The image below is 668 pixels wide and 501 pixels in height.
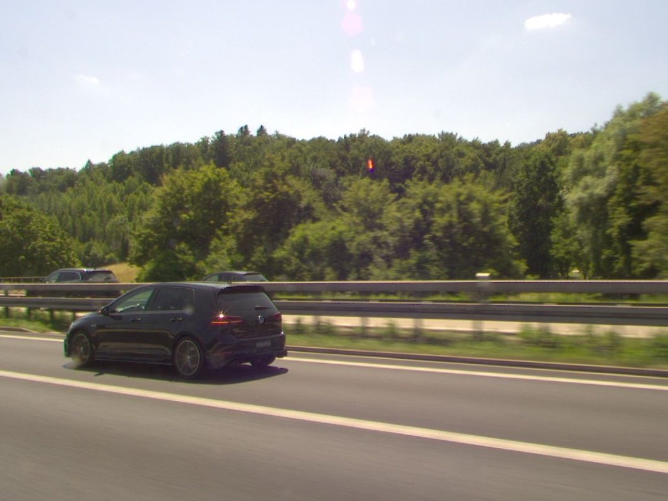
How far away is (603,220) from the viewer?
45.6 metres

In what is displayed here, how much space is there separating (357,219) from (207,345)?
89.7 feet

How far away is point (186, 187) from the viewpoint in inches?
1814

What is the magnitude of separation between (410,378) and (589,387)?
8.38 feet

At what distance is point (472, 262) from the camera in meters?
31.4

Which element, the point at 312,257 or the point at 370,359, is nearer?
the point at 370,359

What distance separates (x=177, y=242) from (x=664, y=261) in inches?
1385

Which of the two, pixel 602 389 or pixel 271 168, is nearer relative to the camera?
pixel 602 389

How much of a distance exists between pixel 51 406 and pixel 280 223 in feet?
107

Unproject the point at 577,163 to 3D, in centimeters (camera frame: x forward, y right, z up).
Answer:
(4939, 1999, 687)

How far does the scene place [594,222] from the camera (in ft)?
153

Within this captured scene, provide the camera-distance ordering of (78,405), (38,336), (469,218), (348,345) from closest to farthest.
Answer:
(78,405) < (348,345) < (38,336) < (469,218)

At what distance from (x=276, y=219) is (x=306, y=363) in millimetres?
30913

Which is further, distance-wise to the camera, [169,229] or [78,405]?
[169,229]

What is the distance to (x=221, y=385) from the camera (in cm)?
883

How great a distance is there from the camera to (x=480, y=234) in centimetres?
3240

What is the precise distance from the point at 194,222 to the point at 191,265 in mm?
3690

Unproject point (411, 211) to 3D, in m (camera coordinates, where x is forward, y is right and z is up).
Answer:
(33.11, 4.22, 2.02)

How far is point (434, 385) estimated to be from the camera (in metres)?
8.69

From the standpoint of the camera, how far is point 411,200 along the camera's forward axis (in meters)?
32.8

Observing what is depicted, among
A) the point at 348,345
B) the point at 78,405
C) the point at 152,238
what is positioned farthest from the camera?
the point at 152,238

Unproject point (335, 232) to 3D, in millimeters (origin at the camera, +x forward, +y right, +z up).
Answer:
(34948, 110, 937)

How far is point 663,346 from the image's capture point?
10.0 m
